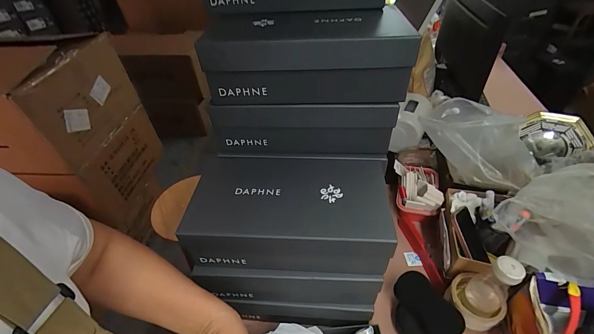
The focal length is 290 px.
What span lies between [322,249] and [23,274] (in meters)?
0.302

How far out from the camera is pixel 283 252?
0.411 meters

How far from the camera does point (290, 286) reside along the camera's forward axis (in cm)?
46.0

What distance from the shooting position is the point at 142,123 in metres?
1.300

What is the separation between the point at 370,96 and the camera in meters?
0.427

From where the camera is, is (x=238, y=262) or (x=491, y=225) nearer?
(x=238, y=262)

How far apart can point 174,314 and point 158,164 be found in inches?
51.50

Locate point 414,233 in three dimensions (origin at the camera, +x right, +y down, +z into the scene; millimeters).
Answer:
(292, 166, 710)

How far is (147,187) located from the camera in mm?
1426

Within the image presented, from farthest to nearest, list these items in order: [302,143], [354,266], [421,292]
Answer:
[421,292] → [302,143] → [354,266]

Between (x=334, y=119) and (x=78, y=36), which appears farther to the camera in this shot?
(x=78, y=36)

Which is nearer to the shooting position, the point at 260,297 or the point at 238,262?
the point at 238,262

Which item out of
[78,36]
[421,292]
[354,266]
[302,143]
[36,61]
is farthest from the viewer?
[78,36]

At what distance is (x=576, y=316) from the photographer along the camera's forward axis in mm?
438

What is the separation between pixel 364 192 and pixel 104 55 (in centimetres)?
112.2

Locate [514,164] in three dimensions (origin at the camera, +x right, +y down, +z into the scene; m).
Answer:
(0.477, -0.005, 0.629)

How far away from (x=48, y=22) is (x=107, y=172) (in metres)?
1.086

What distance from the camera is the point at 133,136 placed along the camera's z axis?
1.251 meters

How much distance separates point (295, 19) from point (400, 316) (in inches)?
22.80

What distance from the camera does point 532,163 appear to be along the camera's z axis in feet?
2.226

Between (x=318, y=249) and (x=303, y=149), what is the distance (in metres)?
0.181

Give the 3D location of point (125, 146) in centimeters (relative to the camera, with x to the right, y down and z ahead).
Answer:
(-72.0, -8.8, 120.3)

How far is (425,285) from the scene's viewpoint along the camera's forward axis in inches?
21.58
